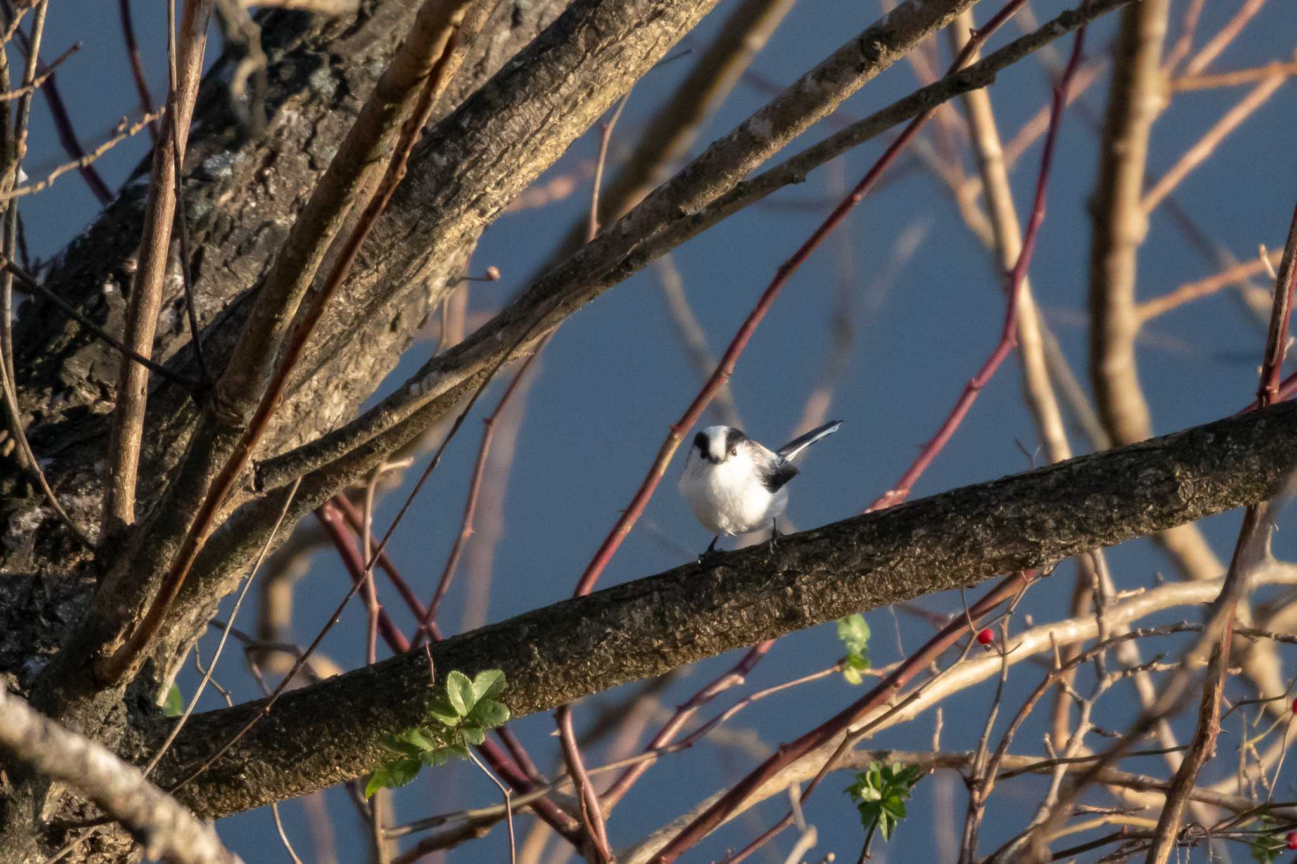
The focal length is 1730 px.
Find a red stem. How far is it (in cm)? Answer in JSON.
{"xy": [838, 719], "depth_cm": 69.6}
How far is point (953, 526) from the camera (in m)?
0.595
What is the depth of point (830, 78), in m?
0.579
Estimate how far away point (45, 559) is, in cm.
69.1
